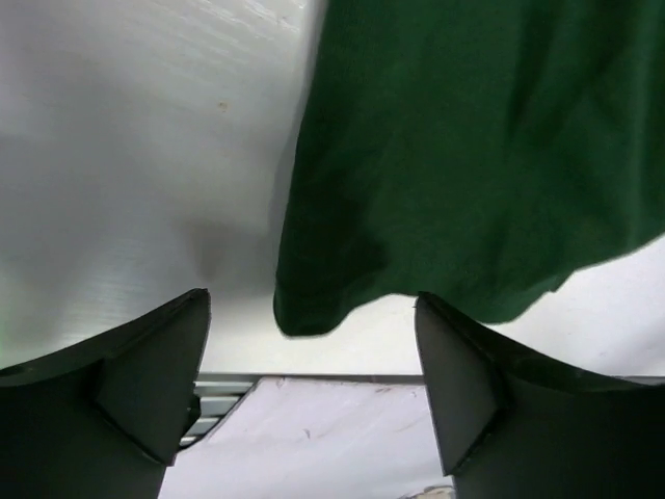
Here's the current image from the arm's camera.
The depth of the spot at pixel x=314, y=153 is 11.8 centimeters.
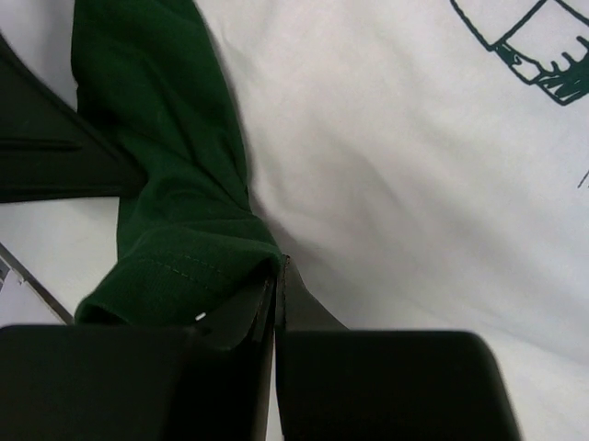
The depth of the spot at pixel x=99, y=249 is 24.2 centimeters.
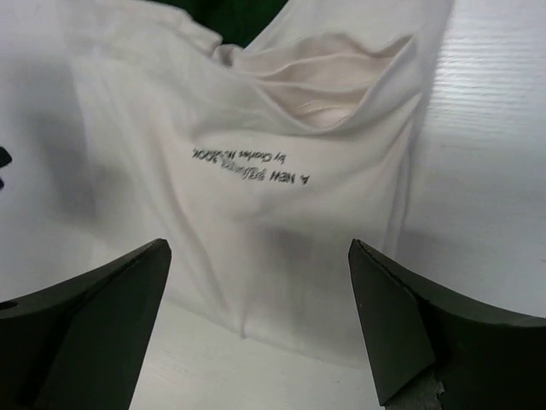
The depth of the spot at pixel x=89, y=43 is 25.5 centimeters.
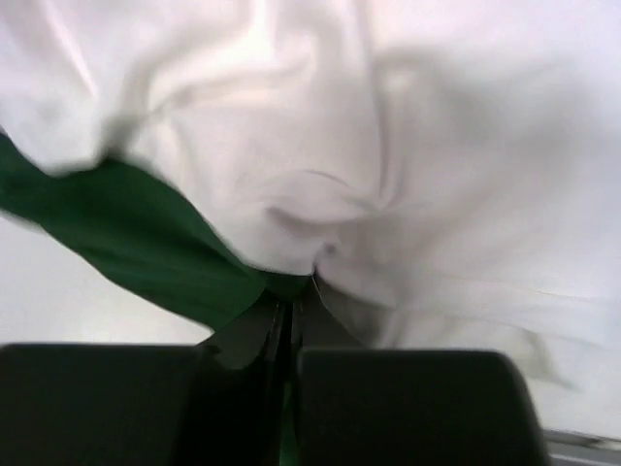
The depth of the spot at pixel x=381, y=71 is 14.6 centimeters.
